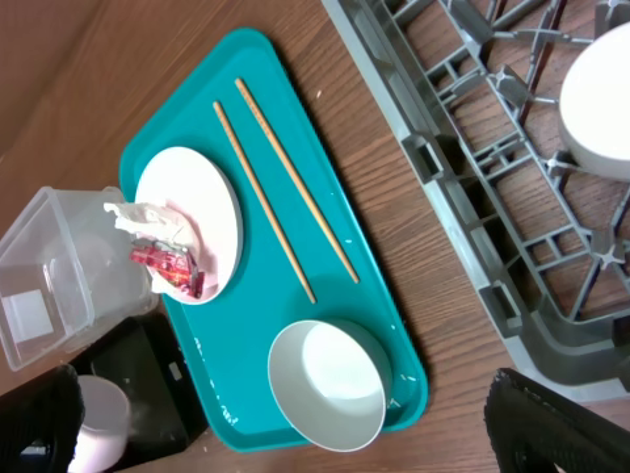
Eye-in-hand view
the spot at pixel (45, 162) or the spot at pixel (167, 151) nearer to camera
the spot at pixel (167, 151)
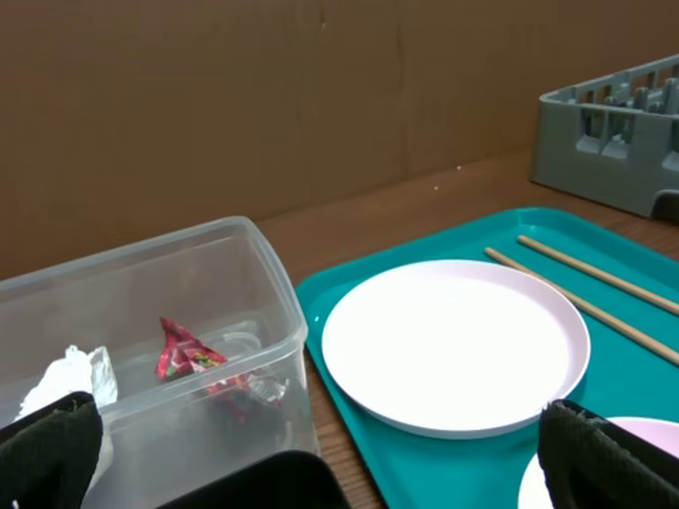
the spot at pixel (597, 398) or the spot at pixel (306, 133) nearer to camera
the spot at pixel (597, 398)
